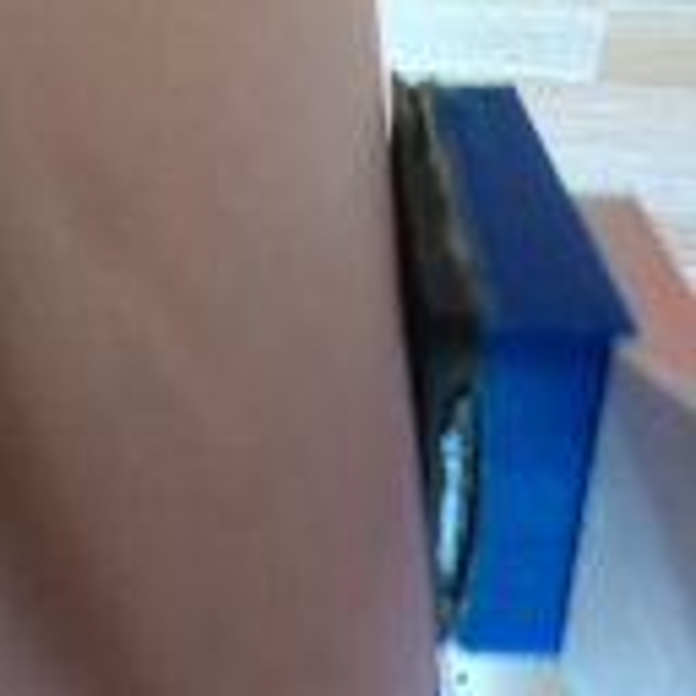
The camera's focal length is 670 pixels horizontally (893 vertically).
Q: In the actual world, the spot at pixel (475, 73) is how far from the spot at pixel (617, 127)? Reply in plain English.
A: ~3.9 inches
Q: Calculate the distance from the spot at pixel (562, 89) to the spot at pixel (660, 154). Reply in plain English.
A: Around 3.2 inches.
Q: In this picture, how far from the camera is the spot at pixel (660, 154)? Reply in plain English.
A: 17.6 inches from the camera.
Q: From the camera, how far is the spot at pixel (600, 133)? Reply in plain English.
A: It's 17.2 inches away.
